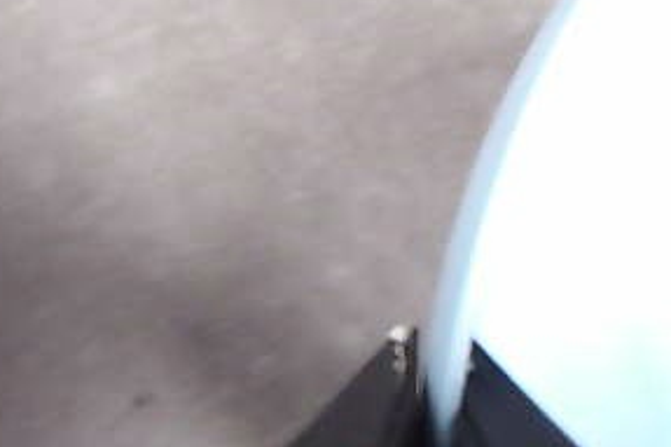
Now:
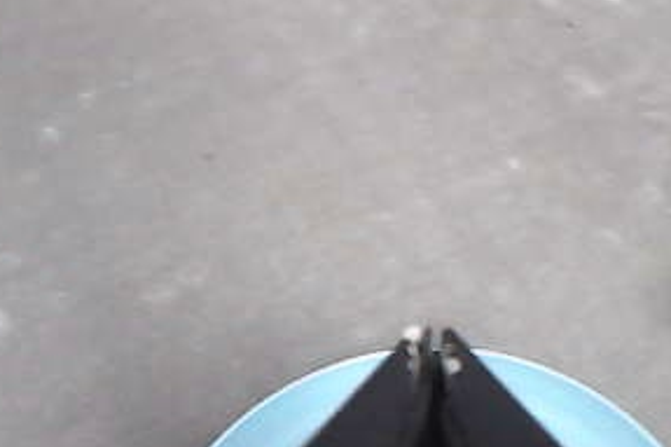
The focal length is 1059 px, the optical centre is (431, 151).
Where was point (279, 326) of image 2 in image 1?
out of view
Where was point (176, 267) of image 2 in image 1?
out of view
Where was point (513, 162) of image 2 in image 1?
out of view
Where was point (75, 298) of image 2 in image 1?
out of view
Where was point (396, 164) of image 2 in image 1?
out of view
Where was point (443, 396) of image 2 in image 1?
on the gripper
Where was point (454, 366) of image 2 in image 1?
on the gripper
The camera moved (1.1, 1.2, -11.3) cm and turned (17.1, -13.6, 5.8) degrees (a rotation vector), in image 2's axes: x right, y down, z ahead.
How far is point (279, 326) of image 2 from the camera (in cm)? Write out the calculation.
In image 1: out of view, so can't triangulate
Depth by eye ≈ 47.1 cm
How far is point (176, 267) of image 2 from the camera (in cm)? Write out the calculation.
In image 1: out of view, so can't triangulate
Depth by eye ≈ 49.7 cm
